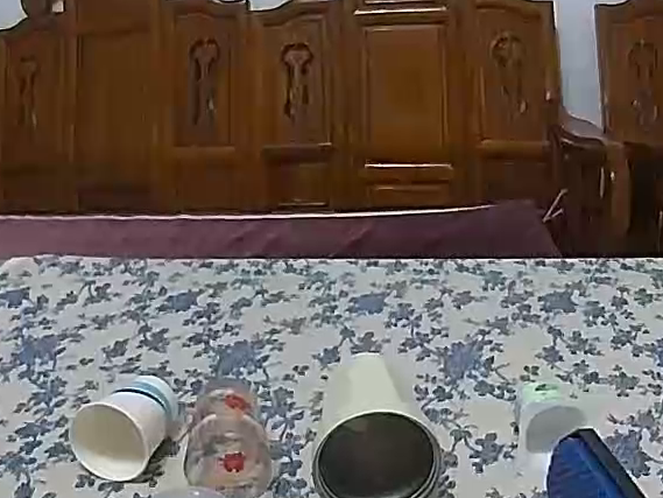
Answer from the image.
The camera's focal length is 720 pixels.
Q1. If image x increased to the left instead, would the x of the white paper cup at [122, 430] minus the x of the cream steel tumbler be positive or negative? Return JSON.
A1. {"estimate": "positive"}

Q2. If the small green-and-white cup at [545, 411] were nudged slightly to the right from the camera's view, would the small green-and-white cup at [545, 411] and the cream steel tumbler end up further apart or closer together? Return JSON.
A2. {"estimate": "further apart"}

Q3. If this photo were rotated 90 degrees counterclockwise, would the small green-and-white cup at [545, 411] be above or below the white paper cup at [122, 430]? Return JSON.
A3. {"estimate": "above"}

